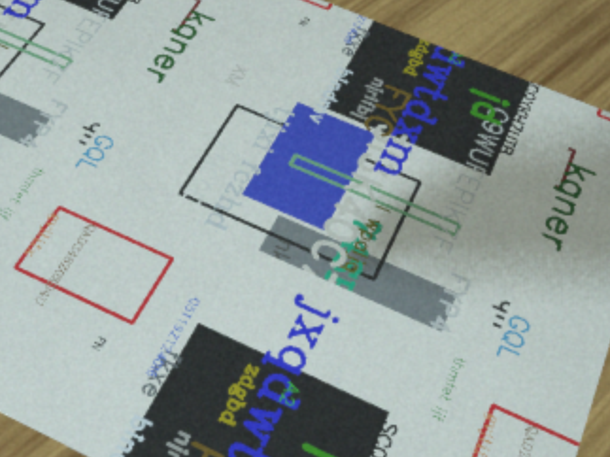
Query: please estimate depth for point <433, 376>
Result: 0.268 m
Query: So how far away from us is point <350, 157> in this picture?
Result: 0.312 m
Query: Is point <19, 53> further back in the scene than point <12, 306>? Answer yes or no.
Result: yes
